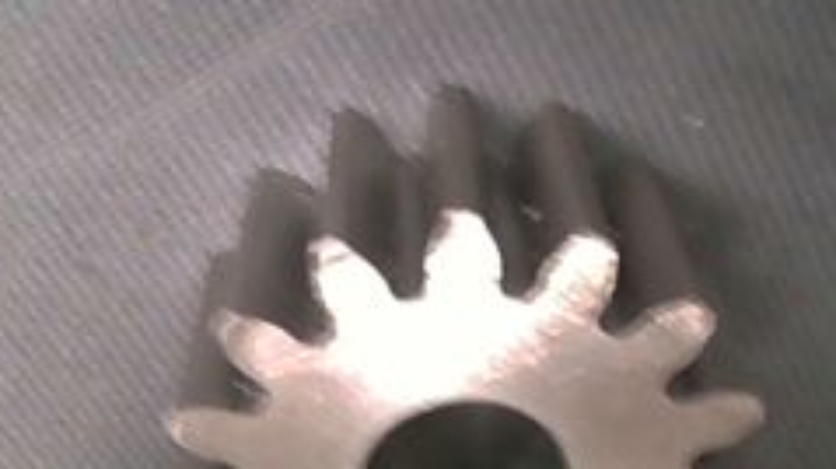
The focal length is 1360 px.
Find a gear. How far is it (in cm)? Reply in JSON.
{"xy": [459, 449], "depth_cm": 10.2}
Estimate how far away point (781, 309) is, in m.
0.11
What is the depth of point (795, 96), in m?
0.10
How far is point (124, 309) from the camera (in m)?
0.11
